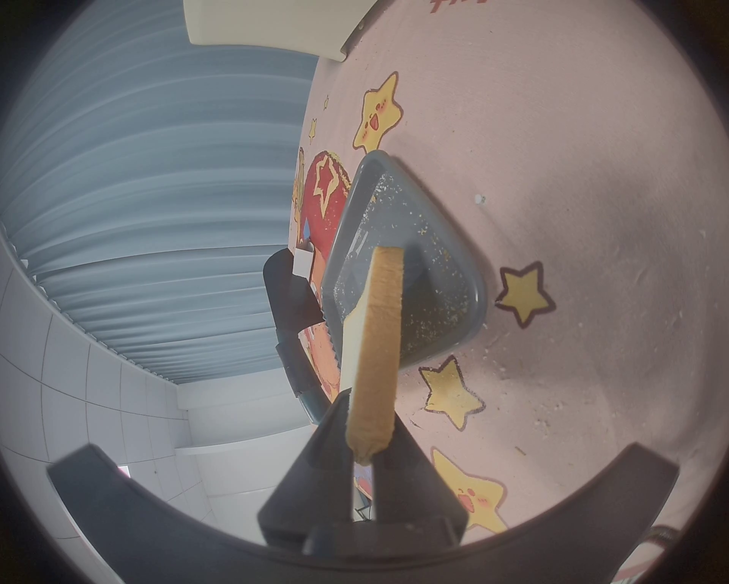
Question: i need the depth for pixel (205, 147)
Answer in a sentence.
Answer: Its depth is about 54.7 centimeters.

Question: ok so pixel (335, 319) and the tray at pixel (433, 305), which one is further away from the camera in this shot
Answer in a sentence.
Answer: Pixel (335, 319) is further.

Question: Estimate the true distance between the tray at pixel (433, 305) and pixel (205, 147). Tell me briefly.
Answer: Straight line: 100.9 centimeters.

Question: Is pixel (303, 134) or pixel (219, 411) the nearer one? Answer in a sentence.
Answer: It's pixel (303, 134).

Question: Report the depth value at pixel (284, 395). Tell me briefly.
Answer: 324.5 centimeters or so.

